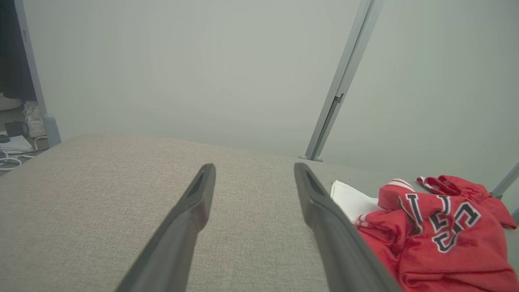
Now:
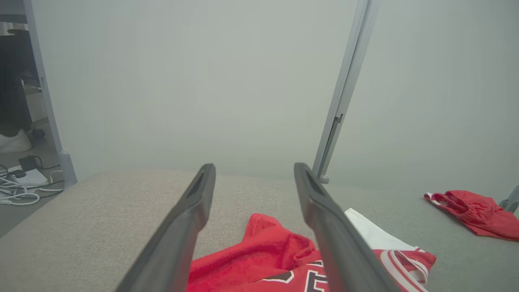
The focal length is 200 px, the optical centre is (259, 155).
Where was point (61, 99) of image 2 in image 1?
[46, 57]
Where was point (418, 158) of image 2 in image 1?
[412, 145]
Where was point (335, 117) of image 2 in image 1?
[335, 97]
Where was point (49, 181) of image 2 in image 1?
[34, 148]
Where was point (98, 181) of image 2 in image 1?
[83, 142]
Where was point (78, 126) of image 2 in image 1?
[64, 87]
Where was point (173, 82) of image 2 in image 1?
[168, 45]
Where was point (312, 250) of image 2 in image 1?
hidden
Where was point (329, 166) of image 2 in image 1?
[324, 148]
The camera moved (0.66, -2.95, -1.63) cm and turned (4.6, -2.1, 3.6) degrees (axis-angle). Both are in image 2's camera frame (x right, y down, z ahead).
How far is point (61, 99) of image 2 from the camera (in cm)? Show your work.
Same point in image 1: (46, 57)
Lens distortion: too large to triangulate
Depth by eye ≈ 65.0 cm
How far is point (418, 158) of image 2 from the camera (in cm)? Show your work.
Same point in image 1: (412, 145)
Lens distortion: small
Without the rotation = (412, 145) rotated by (-4.6, 2.1, -3.6) degrees = (423, 151)
Parallax in y = 151 - 158 = -7 px, too small to triangulate
Depth by eye ≈ 80.9 cm
